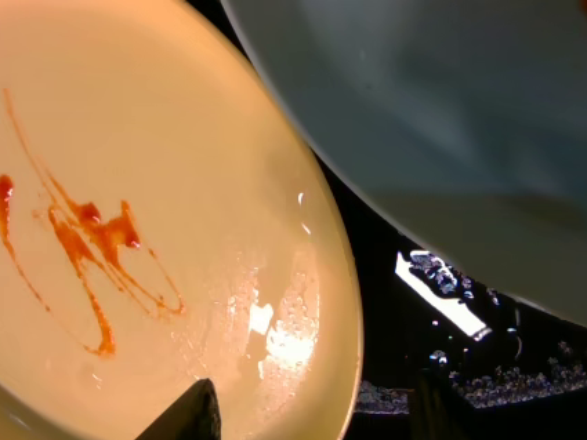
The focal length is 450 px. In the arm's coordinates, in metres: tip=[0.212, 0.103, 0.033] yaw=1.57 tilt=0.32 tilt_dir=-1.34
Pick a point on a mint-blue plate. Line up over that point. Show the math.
Mint-blue plate: at (529, 138)
Going straight down, the gripper lands at: (334, 335)
Offset right in the image ≈ 0.037 m
Offset up in the image ≈ 0.052 m
Image right, in the arm's axes = (cos(yaw), sin(yaw)) = (cos(1.57), sin(1.57)) = (0.001, 1.000)
Image up, in the arm's axes = (-sin(yaw), cos(yaw)) = (-1.000, 0.001)
Move = offset right × image right + offset up × image up = 0.037 × (0.001, 1.000) + 0.052 × (-1.000, 0.001) = (-0.052, 0.037) m
Goal = tip + move = (0.212, 0.103) + (-0.052, 0.037) = (0.160, 0.140) m
Distance to move = √((-0.052)² + 0.037²) = 0.064 m
Already lined up (within 0.02 m)? 0.064 ≥ 0.02, so no
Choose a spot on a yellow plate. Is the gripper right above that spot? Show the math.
Yellow plate: at (75, 235)
Going straight down, the gripper lands at: (334, 335)
Offset right in the image ≈ -0.085 m
Offset up in the image ≈ 0.012 m
Image right, in the arm's axes = (cos(yaw), sin(yaw)) = (cos(1.57), sin(1.57)) = (0.001, 1.000)
Image up, in the arm's axes = (-sin(yaw), cos(yaw)) = (-1.000, 0.001)
Move = offset right × image right + offset up × image up = -0.085 × (0.001, 1.000) + 0.012 × (-1.000, 0.001) = (-0.012, -0.085) m
Goal = tip + move = (0.212, 0.103) + (-0.012, -0.085) = (0.200, 0.018) m
Distance to move = √((-0.012)² + (-0.085)²) = 0.086 m
Lined up (within 0.02 m)? 0.086 ≥ 0.02, so no
